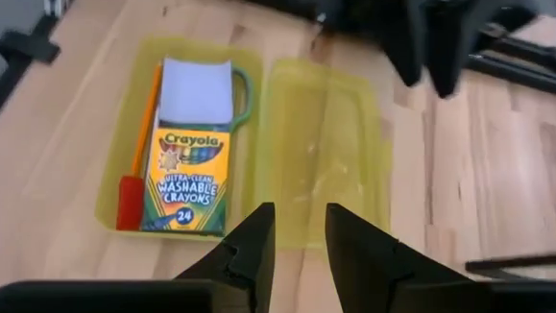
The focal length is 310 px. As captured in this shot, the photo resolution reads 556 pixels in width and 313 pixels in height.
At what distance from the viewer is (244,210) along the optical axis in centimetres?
31.5

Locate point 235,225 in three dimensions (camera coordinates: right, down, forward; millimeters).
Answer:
(-42, 68, 307)

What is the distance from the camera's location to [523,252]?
35.9cm

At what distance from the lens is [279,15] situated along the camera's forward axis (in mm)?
425

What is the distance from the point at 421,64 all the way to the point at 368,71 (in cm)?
22.2

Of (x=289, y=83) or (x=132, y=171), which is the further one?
(x=289, y=83)

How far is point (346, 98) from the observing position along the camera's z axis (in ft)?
1.290

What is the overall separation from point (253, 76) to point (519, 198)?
14.31 inches

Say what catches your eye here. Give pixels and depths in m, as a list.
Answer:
- yellow supply box (245, 182): 0.326 m

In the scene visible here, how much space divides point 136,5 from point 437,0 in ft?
1.135

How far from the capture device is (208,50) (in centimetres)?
38.0

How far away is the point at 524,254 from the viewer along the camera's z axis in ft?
1.174

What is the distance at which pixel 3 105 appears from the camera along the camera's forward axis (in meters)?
0.309

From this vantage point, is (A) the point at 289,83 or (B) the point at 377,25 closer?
(B) the point at 377,25

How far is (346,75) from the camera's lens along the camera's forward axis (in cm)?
40.7

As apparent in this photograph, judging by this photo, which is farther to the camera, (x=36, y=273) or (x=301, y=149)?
(x=301, y=149)

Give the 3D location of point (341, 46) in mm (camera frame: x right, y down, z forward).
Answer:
(86, -149, 423)

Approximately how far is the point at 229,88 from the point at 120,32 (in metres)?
0.155
